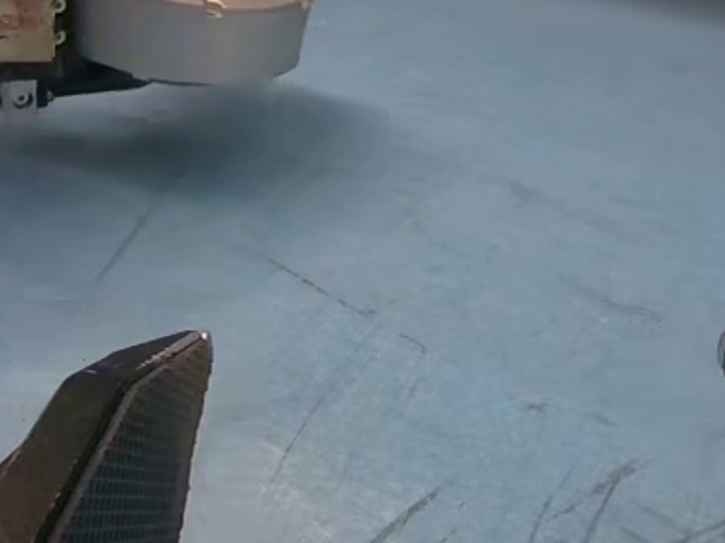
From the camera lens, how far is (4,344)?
20.4 cm

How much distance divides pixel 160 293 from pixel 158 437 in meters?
0.14

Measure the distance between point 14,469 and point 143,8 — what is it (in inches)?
7.53

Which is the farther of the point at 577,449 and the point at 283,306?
the point at 283,306

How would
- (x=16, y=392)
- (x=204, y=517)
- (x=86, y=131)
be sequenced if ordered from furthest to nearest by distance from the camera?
(x=86, y=131), (x=16, y=392), (x=204, y=517)

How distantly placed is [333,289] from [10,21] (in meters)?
0.12

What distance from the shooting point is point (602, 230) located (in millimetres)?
255

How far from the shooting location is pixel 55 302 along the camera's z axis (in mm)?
218

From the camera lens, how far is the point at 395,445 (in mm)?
180

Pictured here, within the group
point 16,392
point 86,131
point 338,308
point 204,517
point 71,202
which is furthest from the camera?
point 86,131

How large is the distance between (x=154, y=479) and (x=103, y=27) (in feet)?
0.62

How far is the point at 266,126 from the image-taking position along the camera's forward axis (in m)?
0.31

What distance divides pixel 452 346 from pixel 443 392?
1.7cm

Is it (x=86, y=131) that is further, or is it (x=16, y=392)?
(x=86, y=131)

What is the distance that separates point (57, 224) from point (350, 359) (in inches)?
4.47

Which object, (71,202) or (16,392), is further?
(71,202)

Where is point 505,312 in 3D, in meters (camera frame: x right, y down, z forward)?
(0.042, 0.012, 0.220)

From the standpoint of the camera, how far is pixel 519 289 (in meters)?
0.23

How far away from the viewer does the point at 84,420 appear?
0.07 meters

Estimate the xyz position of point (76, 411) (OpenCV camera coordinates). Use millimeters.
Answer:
(-28, 14, 76)

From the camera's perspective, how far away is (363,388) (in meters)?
0.20

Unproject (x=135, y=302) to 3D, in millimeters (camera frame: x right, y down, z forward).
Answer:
(-66, 9, 219)

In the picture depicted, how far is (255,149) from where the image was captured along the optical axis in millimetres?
293
